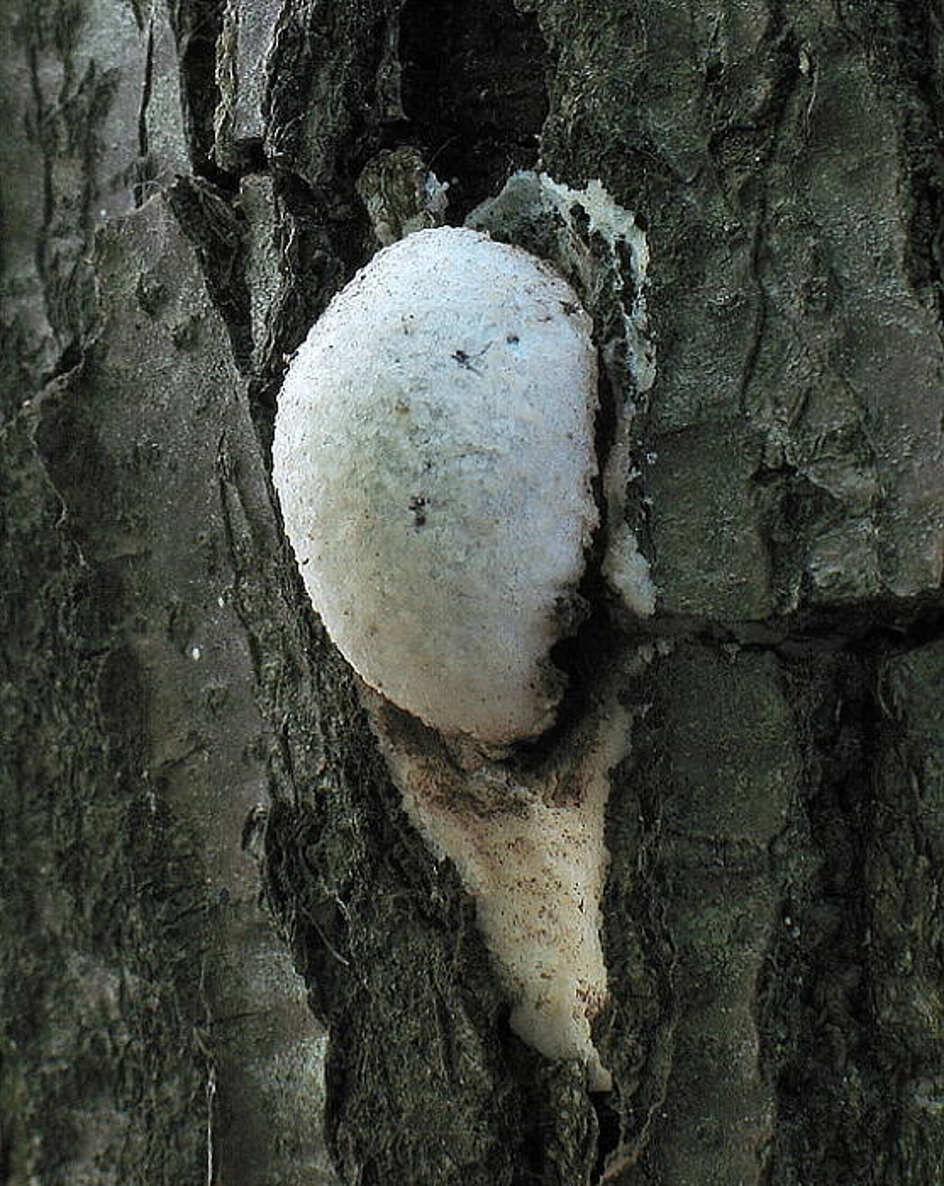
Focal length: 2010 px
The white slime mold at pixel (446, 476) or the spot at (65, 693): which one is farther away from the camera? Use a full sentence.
Checking the white slime mold at pixel (446, 476) against the spot at (65, 693), the farther from the camera turns out to be the spot at (65, 693).
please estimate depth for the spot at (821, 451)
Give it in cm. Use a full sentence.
In camera coordinates, the spot at (821, 451) has a depth of 23.0 centimeters.
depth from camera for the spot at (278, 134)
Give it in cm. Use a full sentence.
The spot at (278, 134) is at a depth of 27.2 centimeters.
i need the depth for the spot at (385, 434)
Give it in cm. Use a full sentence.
The spot at (385, 434) sits 23.6 centimeters from the camera.
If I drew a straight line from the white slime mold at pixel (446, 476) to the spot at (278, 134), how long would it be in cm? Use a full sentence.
A straight line from the white slime mold at pixel (446, 476) to the spot at (278, 134) would be 6.6 centimeters long.
